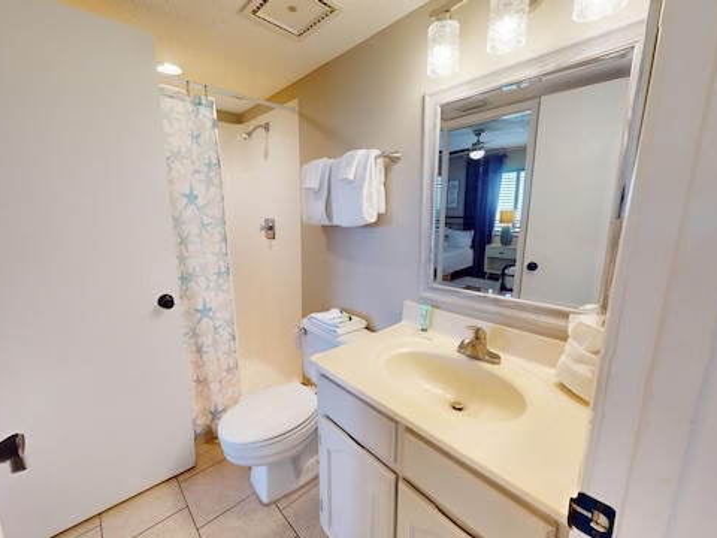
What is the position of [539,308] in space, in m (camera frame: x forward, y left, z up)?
(1.11, -0.60, -0.13)

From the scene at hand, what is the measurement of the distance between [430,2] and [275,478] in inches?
82.1

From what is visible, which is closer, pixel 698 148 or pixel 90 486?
pixel 698 148

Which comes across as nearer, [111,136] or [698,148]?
[698,148]

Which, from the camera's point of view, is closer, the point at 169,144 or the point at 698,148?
the point at 698,148

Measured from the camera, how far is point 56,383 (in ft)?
3.84

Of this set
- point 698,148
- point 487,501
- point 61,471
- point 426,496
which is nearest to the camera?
point 698,148

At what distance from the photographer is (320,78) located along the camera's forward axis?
1.75 m

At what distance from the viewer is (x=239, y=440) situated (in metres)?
1.29

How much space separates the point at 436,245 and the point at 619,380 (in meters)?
1.01

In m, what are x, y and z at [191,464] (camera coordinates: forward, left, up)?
(1.59, 0.85, -0.99)

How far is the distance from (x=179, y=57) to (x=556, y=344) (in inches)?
84.1

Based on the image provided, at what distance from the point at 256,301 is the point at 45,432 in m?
1.54

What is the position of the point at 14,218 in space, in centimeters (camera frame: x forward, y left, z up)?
(103, 118, 17)

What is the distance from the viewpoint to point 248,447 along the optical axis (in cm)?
129

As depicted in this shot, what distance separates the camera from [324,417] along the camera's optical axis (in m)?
1.11

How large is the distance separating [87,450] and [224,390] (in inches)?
25.7

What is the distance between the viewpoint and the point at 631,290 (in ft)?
1.23

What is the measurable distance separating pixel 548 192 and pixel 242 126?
7.37ft

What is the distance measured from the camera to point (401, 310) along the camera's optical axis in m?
1.55

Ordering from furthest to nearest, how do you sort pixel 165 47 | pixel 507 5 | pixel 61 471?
pixel 165 47 > pixel 61 471 > pixel 507 5

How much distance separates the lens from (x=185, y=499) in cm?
143

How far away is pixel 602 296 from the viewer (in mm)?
977
